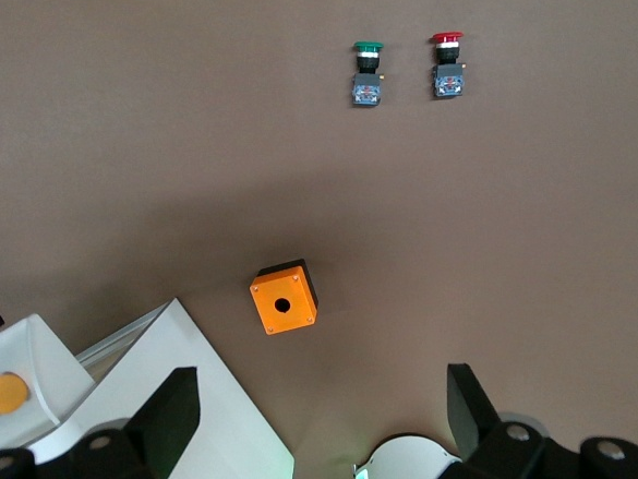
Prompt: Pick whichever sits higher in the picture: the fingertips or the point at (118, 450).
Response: The fingertips are higher in the picture.

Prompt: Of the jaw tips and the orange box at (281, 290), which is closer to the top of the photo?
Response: The orange box at (281, 290) is nearer the top of the photo than the jaw tips.

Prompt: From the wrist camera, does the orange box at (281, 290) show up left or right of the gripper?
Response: Left, no doubt.

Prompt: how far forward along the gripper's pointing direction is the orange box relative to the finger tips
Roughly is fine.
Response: About 16 inches along the axis.

